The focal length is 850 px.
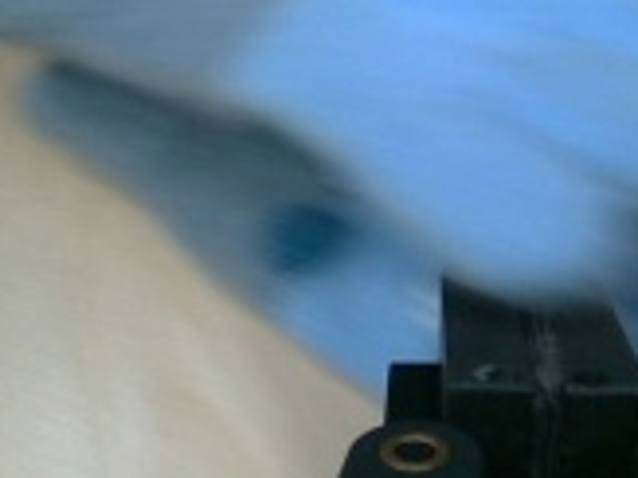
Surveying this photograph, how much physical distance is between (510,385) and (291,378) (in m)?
0.07

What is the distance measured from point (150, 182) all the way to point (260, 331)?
36 millimetres

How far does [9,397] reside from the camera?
0.15 meters

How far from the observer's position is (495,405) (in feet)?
0.23

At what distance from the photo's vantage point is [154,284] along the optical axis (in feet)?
0.50

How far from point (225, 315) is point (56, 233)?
0.04m

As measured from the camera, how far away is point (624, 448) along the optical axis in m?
0.07

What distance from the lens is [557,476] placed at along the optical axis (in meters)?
0.07

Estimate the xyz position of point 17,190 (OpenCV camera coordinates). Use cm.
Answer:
(-5.6, -0.9, 17.0)

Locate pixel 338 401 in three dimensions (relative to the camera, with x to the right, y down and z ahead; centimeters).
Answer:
(0.3, 2.5, 13.1)

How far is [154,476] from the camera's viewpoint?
0.13 m

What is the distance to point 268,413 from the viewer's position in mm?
135

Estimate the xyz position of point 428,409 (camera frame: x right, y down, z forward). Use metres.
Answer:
(0.011, 0.016, 0.080)

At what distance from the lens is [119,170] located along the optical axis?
0.16 meters

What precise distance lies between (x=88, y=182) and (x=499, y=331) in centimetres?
10.8

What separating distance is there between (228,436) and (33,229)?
0.190 ft

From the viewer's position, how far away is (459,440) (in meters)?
0.07
